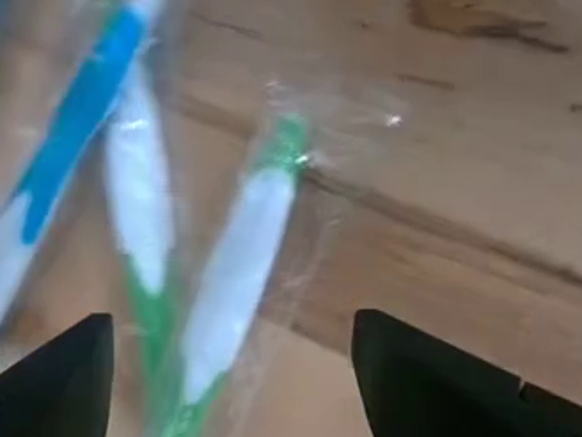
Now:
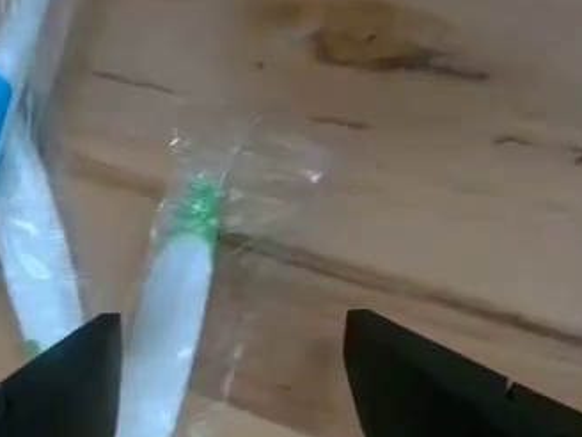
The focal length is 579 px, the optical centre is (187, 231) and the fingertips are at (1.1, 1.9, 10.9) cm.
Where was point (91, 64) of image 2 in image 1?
[209, 15]
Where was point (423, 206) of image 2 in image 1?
[492, 162]
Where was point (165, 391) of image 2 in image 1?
[239, 306]
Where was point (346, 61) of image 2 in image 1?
[440, 26]
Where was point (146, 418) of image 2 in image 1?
[219, 326]
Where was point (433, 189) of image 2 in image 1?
[504, 147]
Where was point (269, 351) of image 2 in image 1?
[333, 283]
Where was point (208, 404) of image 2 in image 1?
[273, 327]
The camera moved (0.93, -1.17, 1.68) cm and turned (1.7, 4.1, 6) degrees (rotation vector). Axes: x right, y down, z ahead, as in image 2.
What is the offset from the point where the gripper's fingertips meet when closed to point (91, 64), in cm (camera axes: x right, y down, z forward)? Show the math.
Match in image 1: (209, 15)
Lens distortion: small
With the camera's turn undone = (209, 15) rotated by (-1.7, -4.1, -6) degrees = (146, 35)
Parallax in x = 146 − 91 = 55 px
Pixels from centre = 146 − 187 = -41 px
Depth = (focal length × move right − pixels from centre × move ahead) ÷ parallax = (579 × 0.93 − (-41) × 1.68) ÷ 55 = (538.47 − (-68.88)) ÷ 55 = 607.35 ÷ 55 = 11.0 cm
Right of the camera = (x − centre x) × depth ÷ focal length = (91 − 187) × 11.0 ÷ 579 = -1.8 cm
Down from the camera = (y − centre y) × depth ÷ focal length = (64 − 231) × 11.0 ÷ 579 = -3.2 cm
Offset = (right, down, depth) − fingertips = (-1.8, -3.2, 11.0) − (1.1, 1.9, 10.9) = (-2.9, -5.1, 0.1) cm
Would closing now pinch that exact spot? no
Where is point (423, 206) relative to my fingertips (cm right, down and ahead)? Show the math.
Match in image 1: (492, 162)
Lens distortion: small
With the camera's turn undone = (492, 162) rotated by (-1.7, -4.1, -6) degrees = (432, 153)
Parallax in y = 153 − 206 = -53 px
Pixels from centre = 153 − 231 = -78 px
Depth = (focal length × move down − pixels from centre × move ahead) ÷ parallax = (579 × (-1.17) − (-78) × 1.68) ÷ (-53) = (-677.43 − (-131.04)) ÷ (-53) = -546.39 ÷ (-53) = 10.3 cm
Right of the camera = (x − centre x) × depth ÷ focal length = (423 − 187) × 10.3 ÷ 579 = 4.2 cm
Down from the camera = (y − centre y) × depth ÷ focal length = (206 − 231) × 10.3 ÷ 579 = -0.4 cm
Offset = (right, down, depth) − fingertips = (4.2, -0.4, 10.3) − (1.1, 1.9, 10.9) = (3.1, -2.3, -0.6) cm
Would closing now pinch that exact spot? no
